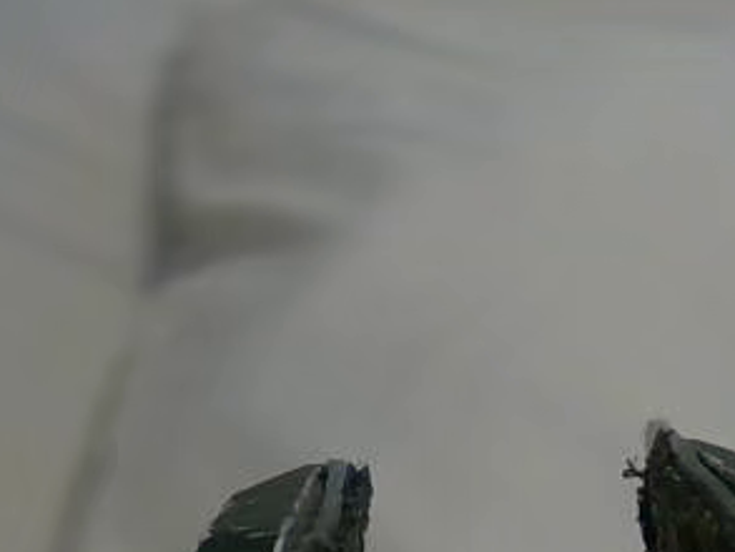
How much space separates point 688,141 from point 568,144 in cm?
5.9

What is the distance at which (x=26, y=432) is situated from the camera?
0.482 m

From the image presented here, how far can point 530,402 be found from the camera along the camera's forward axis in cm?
32.0

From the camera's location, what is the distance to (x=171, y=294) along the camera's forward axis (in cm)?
44.2

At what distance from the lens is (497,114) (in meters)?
0.439

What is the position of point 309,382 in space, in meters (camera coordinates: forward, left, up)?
(0.327, 0.018, -0.035)

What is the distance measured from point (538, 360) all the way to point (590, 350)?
21mm

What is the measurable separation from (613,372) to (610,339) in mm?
15

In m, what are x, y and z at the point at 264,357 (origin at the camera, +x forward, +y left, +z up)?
(0.340, 0.034, -0.028)

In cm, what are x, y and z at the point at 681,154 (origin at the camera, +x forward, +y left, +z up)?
(43.7, -13.4, 5.1)

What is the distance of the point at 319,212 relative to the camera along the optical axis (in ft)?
1.314

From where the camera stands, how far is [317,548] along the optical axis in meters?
0.084

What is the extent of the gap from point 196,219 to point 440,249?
0.459 feet

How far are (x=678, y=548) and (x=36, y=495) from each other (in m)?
0.412

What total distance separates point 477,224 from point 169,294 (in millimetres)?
144

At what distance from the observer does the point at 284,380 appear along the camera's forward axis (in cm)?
32.9

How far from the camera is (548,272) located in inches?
14.45

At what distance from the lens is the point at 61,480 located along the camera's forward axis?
465 millimetres
